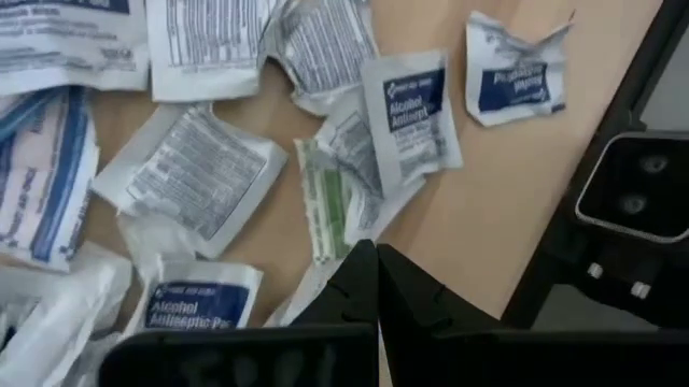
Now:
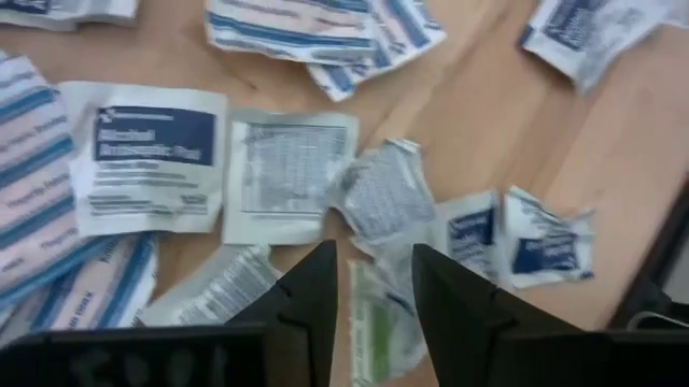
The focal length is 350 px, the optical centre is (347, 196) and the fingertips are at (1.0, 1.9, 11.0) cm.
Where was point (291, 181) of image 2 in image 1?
[219, 25]
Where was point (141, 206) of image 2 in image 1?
[52, 59]
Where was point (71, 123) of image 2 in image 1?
out of view
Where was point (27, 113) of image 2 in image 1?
out of view
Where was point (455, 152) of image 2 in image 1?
out of view
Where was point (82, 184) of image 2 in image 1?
out of view
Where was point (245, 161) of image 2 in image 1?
[167, 7]
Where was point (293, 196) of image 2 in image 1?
[223, 42]
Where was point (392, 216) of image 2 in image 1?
[337, 67]
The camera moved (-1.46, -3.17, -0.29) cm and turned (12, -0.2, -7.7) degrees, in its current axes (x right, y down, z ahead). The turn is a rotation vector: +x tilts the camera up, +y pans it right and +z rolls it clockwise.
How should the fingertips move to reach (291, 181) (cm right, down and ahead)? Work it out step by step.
Match in image 1: (219, 25)
Lens distortion: small
With the camera's turn undone = (219, 25) rotated by (-12, 0.2, 7.7) degrees = (248, 95)
Disparity in y = 95 - 181 = -86 px
Pixels from centre = 95 - 196 = -101 px
Depth = (focal length · move down - pixels from centre · move ahead) / disparity = (350 · (-3.17) - (-101) · (-0.29)) / (-86) = (-1109.5 - 29.29) / (-86) = -1138.79 / (-86) = 13.2 cm
Right of the camera = (x - centre x) · depth / focal length = (291 - 347) · 13.2 / 350 = -2.1 cm
Down from the camera = (y - centre y) · depth / focal length = (181 - 196) · 13.2 / 350 = -0.6 cm
From the fingertips = (right, down, depth) - fingertips = (-2.1, -0.6, 13.2) - (1.0, 1.9, 11.0) = (-3.1, -2.5, 2.2) cm
Is that point where the fingertips would close? no
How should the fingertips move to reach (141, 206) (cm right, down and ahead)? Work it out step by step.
Match in image 1: (52, 59)
Lens distortion: small
With the camera's turn undone = (52, 59) rotated by (-12, 0.2, 7.7) degrees = (88, 104)
Disparity in y = 104 - 206 = -102 px
Pixels from centre = 104 - 196 = -92 px
Depth = (focal length · move down - pixels from centre · move ahead) / disparity = (350 · (-3.17) - (-92) · (-0.29)) / (-102) = (-1109.5 - 26.68) / (-102) = -1136.18 / (-102) = 11.1 cm
Right of the camera = (x - centre x) · depth / focal length = (141 - 347) · 11.1 / 350 = -6.5 cm
Down from the camera = (y - centre y) · depth / focal length = (206 - 196) · 11.1 / 350 = 0.3 cm
From the fingertips = (right, down, depth) - fingertips = (-6.5, 0.3, 11.1) - (1.0, 1.9, 11.0) = (-7.5, -1.6, 0.1) cm
Is that point where the fingertips would close? no
